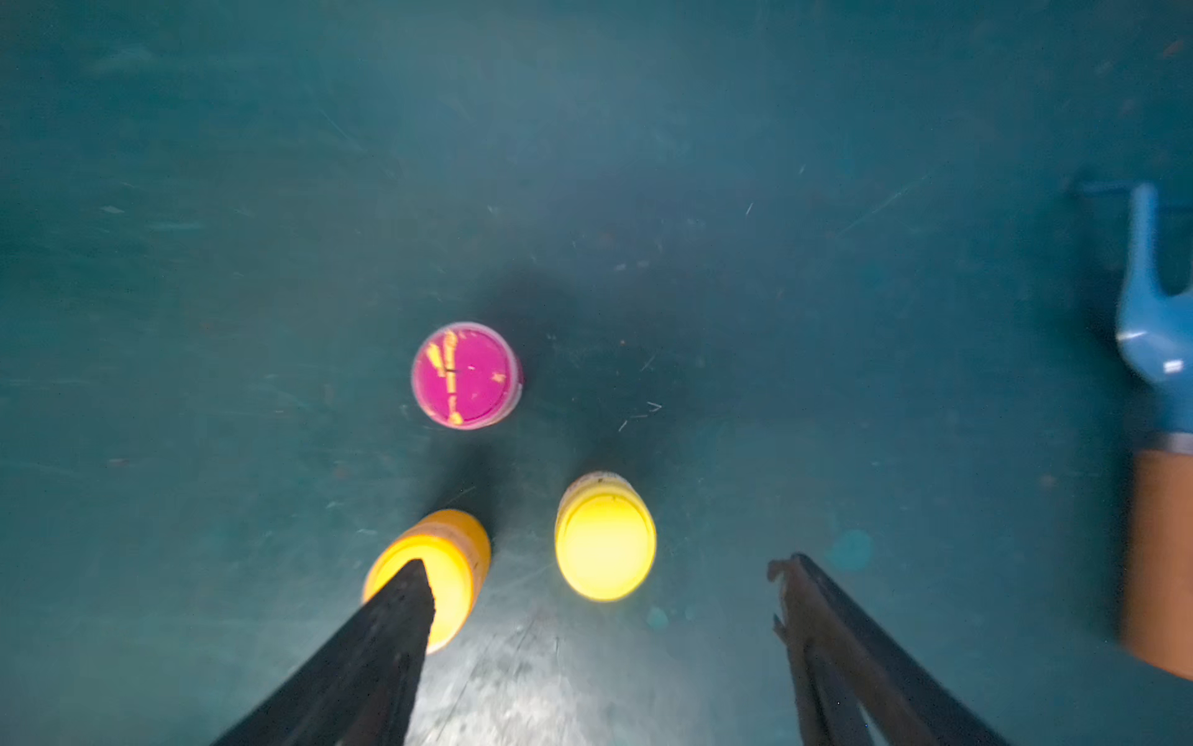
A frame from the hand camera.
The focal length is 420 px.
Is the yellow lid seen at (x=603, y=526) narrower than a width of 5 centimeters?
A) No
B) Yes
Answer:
B
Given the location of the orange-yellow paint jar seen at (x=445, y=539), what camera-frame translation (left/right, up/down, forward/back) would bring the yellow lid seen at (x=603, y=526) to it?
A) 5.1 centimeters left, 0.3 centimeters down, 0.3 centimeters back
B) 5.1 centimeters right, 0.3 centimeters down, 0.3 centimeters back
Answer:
A
